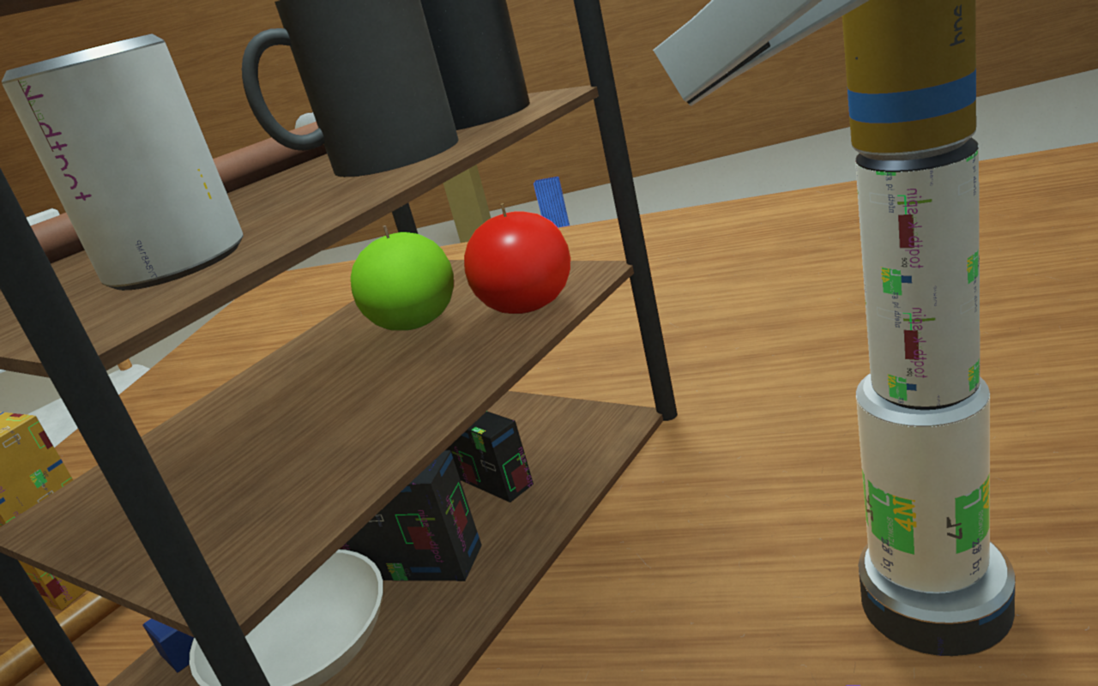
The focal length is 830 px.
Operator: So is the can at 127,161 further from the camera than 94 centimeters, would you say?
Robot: Nope
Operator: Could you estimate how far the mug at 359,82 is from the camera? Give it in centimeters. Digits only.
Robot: 51.0
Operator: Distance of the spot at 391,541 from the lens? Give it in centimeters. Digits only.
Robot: 61.9
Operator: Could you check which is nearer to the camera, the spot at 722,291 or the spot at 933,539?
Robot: spot at 933,539
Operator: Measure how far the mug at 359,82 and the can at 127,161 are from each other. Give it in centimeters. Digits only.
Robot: 16.6
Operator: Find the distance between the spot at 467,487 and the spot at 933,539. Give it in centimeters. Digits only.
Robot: 39.5
